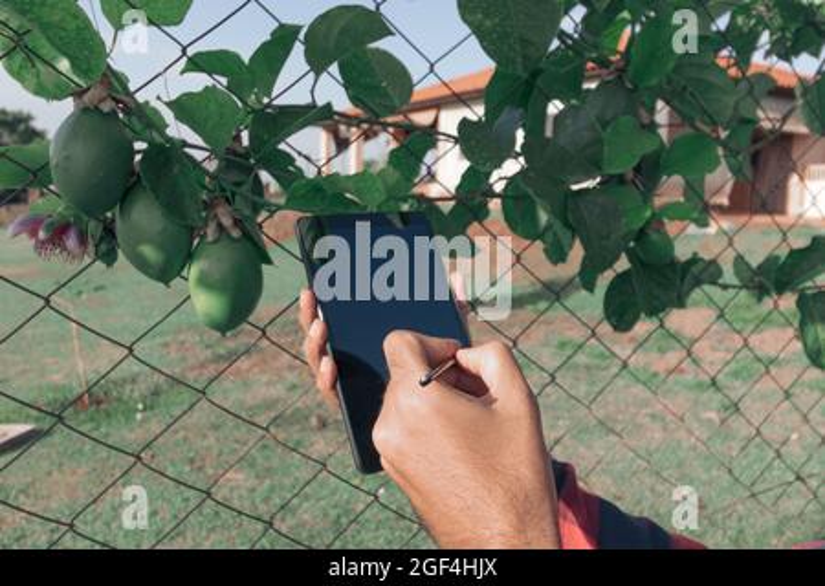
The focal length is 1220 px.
Physically, the smartphone at (374, 304) is about 19cm in length.
The green leaf at (607, 222) measures 6cm across.
Edge to edge, the smartphone at (374, 304) spans 10cm.
From the image, the width of the green passion fruit at (92, 162) is estimated at 5cm.
